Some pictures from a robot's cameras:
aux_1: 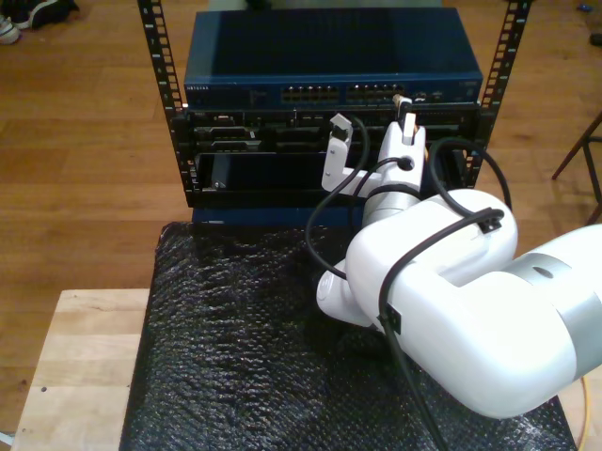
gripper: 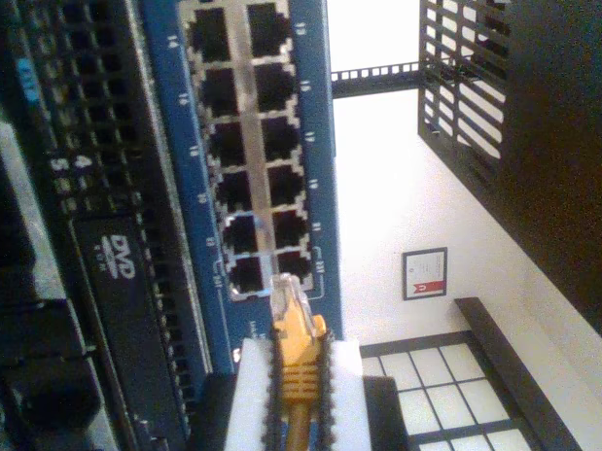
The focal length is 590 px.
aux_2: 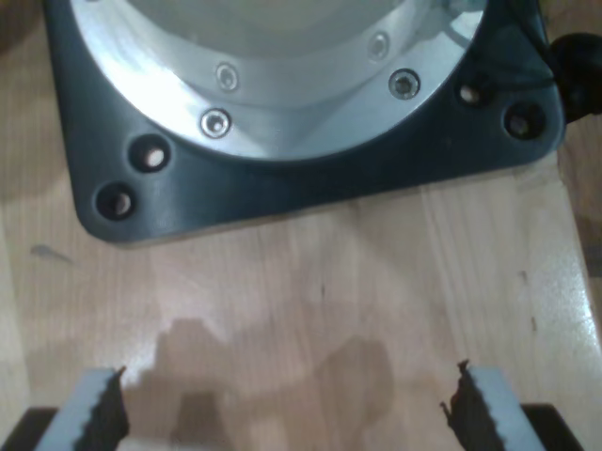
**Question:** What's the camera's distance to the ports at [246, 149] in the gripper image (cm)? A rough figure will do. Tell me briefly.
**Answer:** About 16 centimeters.

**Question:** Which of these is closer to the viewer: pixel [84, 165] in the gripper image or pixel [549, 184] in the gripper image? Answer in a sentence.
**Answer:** That would be pixel [84, 165] in the gripper image.

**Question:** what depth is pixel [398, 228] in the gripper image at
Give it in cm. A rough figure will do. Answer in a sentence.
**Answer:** The camera is 398 centimeters from pixel [398, 228] in the gripper image.

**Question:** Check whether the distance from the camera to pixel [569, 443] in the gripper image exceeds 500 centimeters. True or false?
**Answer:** False.

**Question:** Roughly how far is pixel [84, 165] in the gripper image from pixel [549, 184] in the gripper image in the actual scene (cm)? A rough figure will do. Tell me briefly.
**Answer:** Roughly 28 centimeters.

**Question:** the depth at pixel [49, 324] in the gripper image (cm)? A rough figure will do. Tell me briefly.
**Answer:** Roughly 16 centimeters.

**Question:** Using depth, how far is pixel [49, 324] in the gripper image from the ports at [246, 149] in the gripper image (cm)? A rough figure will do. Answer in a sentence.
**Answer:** That's roughly 7 centimeters.

